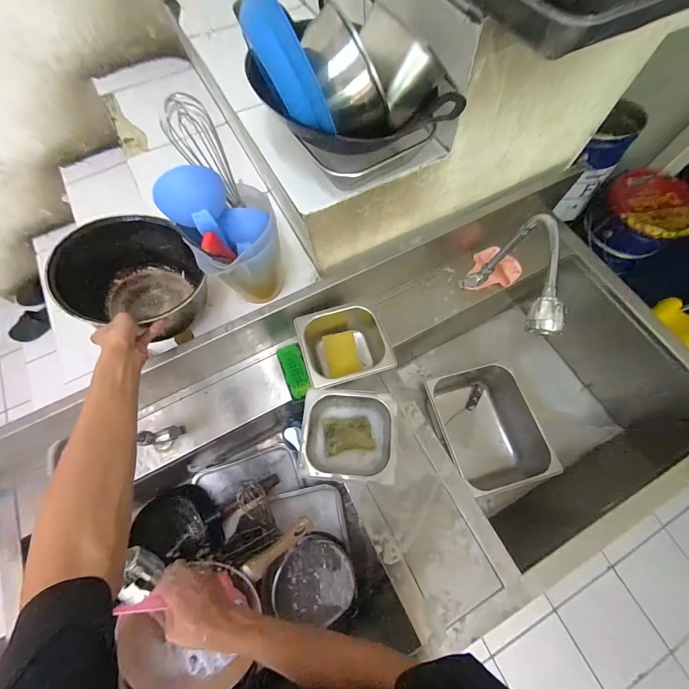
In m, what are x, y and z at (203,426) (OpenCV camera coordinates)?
(-0.318, 0.186, 0.685)

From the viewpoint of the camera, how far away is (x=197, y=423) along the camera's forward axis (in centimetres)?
68.2

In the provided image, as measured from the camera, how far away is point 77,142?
1118 millimetres

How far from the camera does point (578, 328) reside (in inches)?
37.96

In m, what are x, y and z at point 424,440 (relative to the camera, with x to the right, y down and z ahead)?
(0.170, 0.206, 0.649)

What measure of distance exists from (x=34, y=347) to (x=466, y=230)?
6.158ft

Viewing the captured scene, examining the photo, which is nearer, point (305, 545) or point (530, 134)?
point (530, 134)

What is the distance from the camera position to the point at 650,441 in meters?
0.893

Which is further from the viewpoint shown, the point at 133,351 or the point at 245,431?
the point at 245,431

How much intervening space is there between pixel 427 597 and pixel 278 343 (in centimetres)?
59.0

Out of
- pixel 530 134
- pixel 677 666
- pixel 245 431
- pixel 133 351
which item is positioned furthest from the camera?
pixel 677 666

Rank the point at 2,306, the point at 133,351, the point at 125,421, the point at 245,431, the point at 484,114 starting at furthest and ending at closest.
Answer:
the point at 2,306 > the point at 245,431 > the point at 484,114 > the point at 133,351 > the point at 125,421

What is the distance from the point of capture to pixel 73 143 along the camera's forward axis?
1114 mm

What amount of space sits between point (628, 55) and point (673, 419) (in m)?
0.850

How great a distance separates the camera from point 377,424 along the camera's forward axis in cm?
63.0

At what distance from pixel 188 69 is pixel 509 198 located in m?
1.119

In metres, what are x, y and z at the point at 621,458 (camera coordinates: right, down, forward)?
(0.899, 0.370, 0.984)

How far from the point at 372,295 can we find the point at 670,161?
1740mm

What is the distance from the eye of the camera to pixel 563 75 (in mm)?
531

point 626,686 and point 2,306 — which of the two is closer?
point 626,686

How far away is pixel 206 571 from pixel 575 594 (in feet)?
5.398

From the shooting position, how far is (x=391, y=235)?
669 millimetres

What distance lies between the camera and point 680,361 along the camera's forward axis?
0.745 meters
